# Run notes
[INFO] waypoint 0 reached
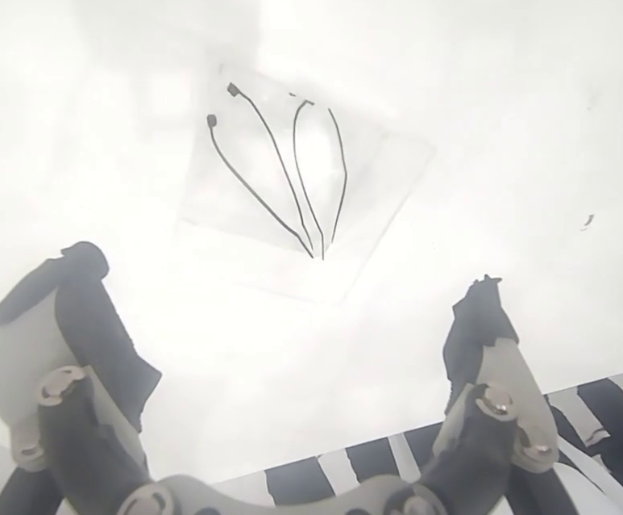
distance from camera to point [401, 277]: 9.8 inches
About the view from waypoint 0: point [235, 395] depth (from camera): 11.7 inches
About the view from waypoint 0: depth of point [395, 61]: 6.7 inches
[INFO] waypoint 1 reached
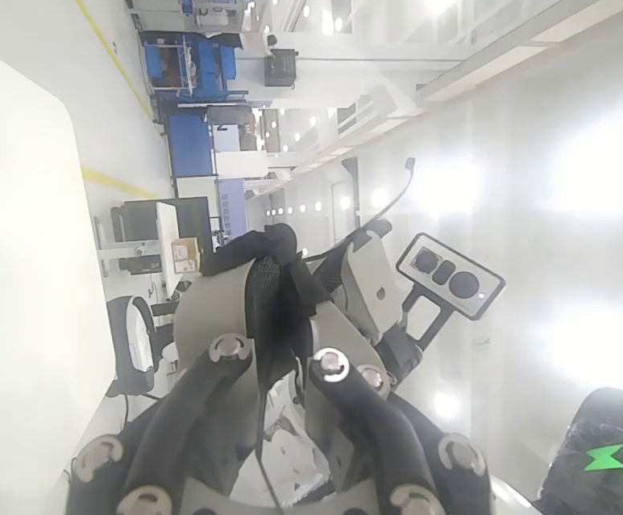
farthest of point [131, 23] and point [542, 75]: Point [131, 23]
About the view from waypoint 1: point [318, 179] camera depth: 310.4 inches
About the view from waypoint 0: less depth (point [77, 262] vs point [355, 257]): Point [77, 262]
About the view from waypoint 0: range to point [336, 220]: 8.4 inches
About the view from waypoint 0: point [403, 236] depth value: 9.0 inches
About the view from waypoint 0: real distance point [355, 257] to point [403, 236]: 1.3 inches
